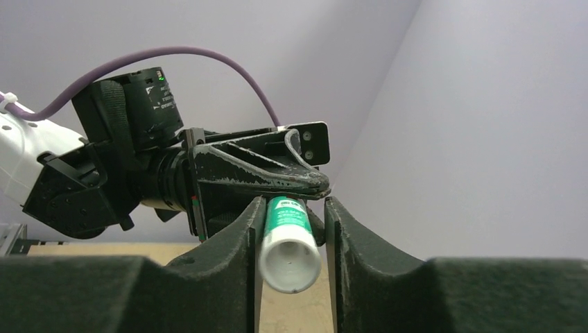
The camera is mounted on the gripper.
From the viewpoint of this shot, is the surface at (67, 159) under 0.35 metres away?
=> yes
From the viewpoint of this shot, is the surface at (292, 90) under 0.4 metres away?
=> no
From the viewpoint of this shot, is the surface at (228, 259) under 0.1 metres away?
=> yes
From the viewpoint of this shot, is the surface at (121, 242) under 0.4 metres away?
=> no
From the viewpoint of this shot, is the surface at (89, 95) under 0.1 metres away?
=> no
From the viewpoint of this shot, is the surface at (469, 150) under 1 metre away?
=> yes
